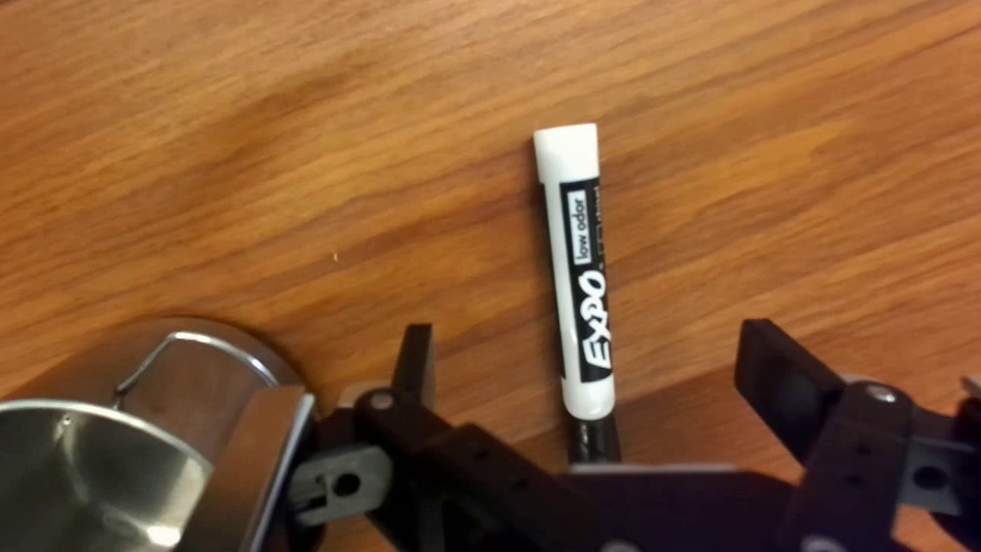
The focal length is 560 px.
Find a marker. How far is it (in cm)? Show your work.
Location: (567, 150)
Edges: (555, 296), (606, 292)
Size in pixels = √((606 - 555)² + (296 - 292)²) = 51 px
True size ≈ 1.6 cm
Depth = focal length · true size / size in pixels = 560 · 1.6 / 51 = 17.6 cm
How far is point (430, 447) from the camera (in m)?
0.096
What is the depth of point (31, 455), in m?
0.179
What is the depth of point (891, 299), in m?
0.194
